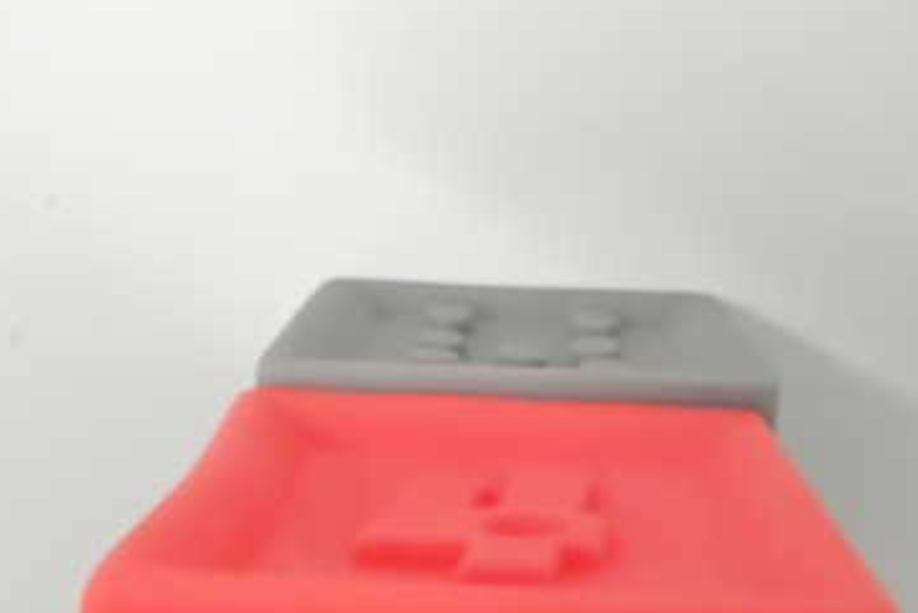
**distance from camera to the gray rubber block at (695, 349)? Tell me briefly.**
16.4 cm or so.

